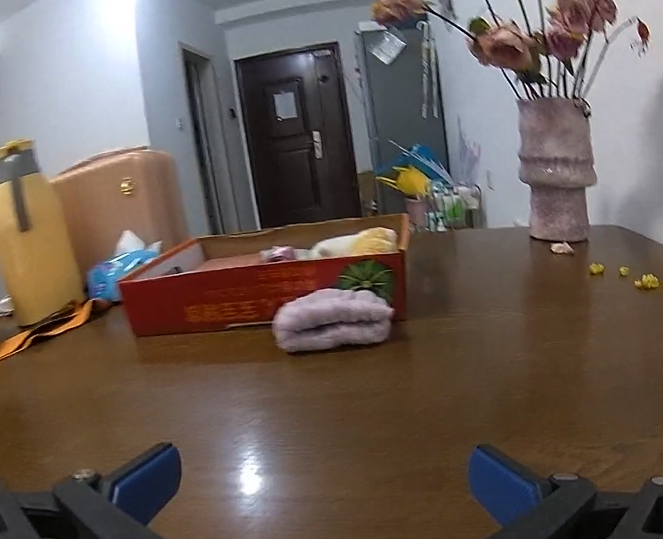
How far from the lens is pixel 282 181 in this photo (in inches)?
198.70

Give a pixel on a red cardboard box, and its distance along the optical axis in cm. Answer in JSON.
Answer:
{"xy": [265, 300], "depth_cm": 45.9}

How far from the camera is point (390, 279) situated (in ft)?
1.42

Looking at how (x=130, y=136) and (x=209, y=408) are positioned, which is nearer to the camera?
(x=209, y=408)

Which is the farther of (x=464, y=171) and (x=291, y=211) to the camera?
(x=291, y=211)

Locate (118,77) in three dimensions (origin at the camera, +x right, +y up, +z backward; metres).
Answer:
(-1.458, 1.396, -2.710)

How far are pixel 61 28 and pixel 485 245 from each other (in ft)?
11.46

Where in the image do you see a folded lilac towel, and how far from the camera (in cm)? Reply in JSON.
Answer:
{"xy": [333, 319], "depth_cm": 39.2}

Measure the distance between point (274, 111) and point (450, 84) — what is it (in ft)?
8.83

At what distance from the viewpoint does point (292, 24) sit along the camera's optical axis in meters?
4.53

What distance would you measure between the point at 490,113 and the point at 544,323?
1.70 m

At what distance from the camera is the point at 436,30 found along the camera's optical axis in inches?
108.95

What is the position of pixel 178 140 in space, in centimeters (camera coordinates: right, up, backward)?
(-118.7, 104.4, -332.5)

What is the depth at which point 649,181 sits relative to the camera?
2.218 ft

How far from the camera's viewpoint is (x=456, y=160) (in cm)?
286.0

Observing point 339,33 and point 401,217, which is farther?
point 339,33

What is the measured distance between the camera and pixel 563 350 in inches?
13.40

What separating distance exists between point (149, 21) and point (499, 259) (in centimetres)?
331.8

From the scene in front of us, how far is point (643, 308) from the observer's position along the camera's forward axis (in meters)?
0.40

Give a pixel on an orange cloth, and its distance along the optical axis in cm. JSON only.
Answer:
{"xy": [22, 341], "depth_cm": 54.0}
